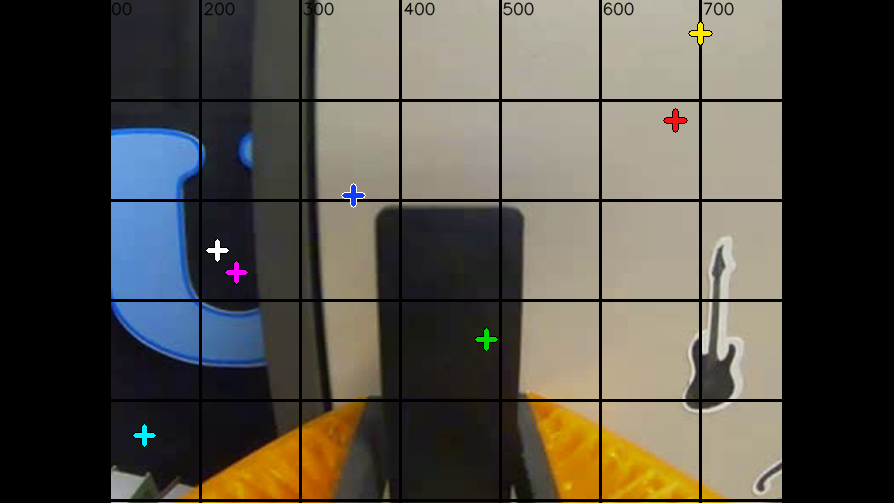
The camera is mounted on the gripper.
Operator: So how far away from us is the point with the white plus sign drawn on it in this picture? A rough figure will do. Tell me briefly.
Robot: Maybe 58 cm.
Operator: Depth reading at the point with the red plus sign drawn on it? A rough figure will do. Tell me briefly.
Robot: 13 cm from the camera.
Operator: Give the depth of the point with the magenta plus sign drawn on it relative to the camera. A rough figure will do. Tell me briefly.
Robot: Roughly 59 cm.
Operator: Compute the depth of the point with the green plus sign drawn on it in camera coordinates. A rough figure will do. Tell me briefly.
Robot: Roughly 12 cm from the viewpoint.
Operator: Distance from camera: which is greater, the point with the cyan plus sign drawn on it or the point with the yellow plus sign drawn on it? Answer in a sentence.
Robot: The point with the cyan plus sign drawn on it is the more distant one.
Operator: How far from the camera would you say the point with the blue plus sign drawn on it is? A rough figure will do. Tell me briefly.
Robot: About 14 cm from the camera.
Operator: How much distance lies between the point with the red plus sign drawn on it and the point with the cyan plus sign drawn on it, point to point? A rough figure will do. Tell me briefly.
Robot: 77 cm or so.
